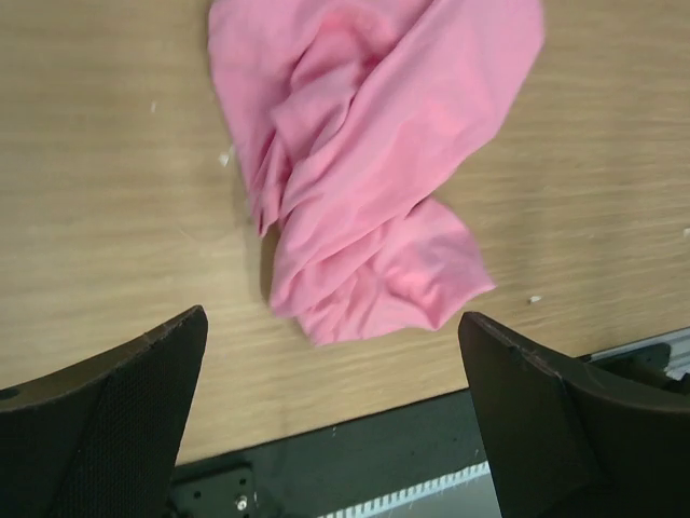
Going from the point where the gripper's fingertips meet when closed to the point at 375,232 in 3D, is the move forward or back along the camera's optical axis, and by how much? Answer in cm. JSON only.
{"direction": "forward", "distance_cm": 21.3}

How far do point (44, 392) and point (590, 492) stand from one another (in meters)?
0.098

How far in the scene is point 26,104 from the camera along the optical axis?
27.5cm

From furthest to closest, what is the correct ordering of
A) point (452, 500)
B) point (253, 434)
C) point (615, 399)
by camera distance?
point (452, 500) → point (253, 434) → point (615, 399)

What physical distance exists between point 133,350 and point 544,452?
0.312 ft

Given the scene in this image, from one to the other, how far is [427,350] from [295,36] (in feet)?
1.060

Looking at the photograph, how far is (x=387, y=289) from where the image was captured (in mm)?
403

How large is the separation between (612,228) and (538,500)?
534 mm

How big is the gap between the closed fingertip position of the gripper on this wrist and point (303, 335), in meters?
0.249

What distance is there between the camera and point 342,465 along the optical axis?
43.9 cm

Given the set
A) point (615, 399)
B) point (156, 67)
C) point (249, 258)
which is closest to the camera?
point (615, 399)

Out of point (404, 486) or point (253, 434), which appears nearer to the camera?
point (253, 434)

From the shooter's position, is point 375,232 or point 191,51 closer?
point 191,51

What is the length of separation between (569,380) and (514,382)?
2.3cm

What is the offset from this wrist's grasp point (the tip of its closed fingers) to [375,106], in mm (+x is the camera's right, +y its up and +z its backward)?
(25, 133, -164)

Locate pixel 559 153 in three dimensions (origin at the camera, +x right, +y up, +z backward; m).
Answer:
(0.236, 0.119, -0.465)

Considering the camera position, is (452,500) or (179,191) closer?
(179,191)

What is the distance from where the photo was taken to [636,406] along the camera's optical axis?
2.39 inches

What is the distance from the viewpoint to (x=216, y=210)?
13.24 inches

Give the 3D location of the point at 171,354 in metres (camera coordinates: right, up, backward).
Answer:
(-0.047, -0.025, -0.114)

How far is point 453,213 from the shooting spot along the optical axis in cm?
42.4

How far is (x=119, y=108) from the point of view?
0.969 ft

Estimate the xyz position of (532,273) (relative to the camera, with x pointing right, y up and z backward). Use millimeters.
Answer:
(215, -14, -489)

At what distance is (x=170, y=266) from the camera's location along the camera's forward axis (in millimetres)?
332

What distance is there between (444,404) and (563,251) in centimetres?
22.8

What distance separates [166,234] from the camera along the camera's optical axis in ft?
1.069

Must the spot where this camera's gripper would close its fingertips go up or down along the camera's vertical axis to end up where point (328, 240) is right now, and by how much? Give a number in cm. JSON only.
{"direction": "up", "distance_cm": 3.5}
